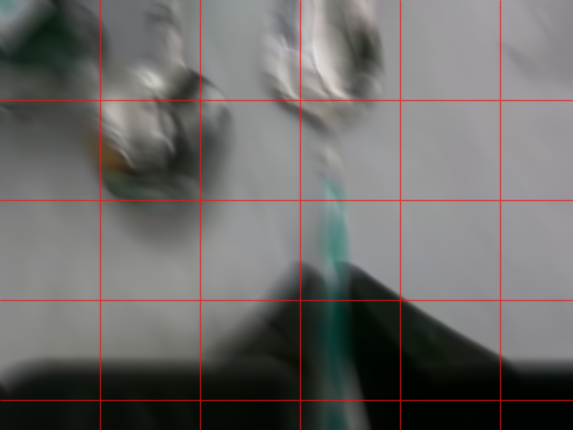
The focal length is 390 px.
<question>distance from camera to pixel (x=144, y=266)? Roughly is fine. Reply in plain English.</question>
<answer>The depth at pixel (x=144, y=266) is 13 cm.</answer>
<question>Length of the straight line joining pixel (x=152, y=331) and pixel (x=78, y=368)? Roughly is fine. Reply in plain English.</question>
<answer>The Euclidean distance from pixel (x=152, y=331) to pixel (x=78, y=368) measures 9 cm.</answer>
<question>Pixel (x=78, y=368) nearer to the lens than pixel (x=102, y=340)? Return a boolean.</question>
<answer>True</answer>
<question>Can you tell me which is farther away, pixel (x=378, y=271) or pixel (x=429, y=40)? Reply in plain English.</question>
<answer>In this photo, of pixel (x=378, y=271) and pixel (x=429, y=40), the more distant one is pixel (x=429, y=40).</answer>
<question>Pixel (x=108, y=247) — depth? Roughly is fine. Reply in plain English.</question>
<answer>The camera's distance to pixel (x=108, y=247) comes out to 13 cm.</answer>
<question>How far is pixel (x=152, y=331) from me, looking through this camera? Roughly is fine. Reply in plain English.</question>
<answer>Pixel (x=152, y=331) lies at roughly 12 cm from the camera.</answer>
